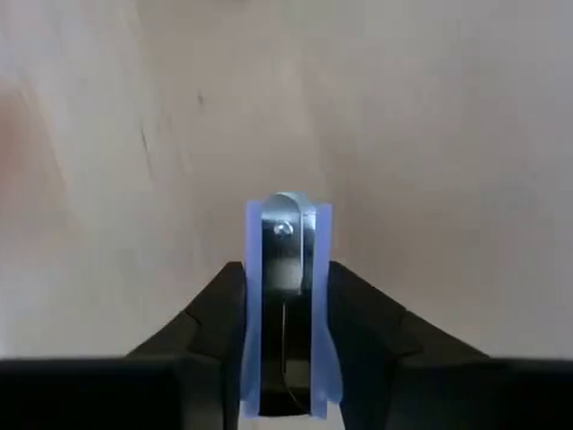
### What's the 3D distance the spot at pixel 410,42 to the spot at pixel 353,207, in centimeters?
5.5 cm.

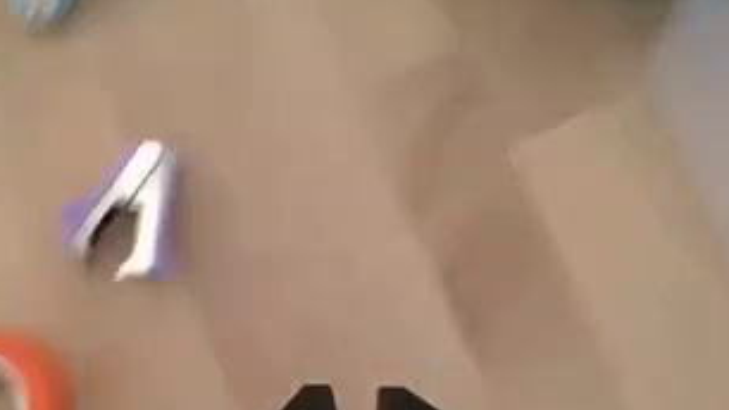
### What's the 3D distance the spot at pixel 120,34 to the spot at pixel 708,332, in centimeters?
26.2 cm.

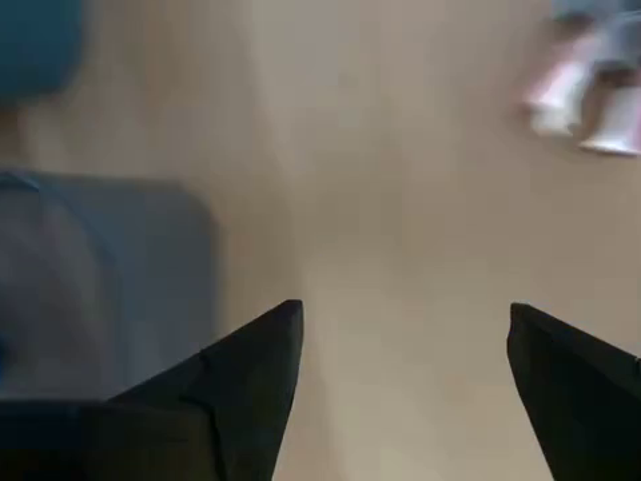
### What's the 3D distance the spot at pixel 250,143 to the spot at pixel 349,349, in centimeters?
9.1 cm.

